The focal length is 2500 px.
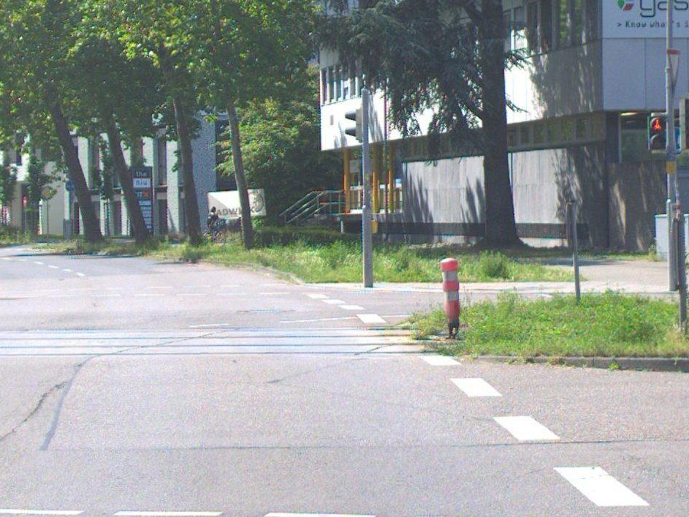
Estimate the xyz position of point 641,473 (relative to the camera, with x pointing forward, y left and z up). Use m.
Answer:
(13.24, -1.57, -1.13)

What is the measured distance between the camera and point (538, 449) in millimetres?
14650

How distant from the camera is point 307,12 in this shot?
71829mm

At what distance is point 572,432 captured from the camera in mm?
15508

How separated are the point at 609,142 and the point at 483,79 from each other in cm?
617

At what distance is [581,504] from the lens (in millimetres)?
12013

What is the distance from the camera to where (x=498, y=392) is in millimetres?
18315

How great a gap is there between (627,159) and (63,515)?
57.2 m

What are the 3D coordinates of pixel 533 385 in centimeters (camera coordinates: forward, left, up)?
(1892, -142, -95)

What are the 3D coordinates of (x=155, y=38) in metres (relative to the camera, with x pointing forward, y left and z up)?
(70.16, 5.31, 6.14)

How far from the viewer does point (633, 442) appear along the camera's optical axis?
1499cm

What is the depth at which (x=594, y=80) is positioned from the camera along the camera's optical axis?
6965 cm

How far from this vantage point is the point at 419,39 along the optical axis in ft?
211

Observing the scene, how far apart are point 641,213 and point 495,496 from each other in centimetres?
5521

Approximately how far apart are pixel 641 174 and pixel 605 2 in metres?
4.82

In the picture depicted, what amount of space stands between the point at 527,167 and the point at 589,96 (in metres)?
2.79

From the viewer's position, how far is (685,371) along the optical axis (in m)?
19.8
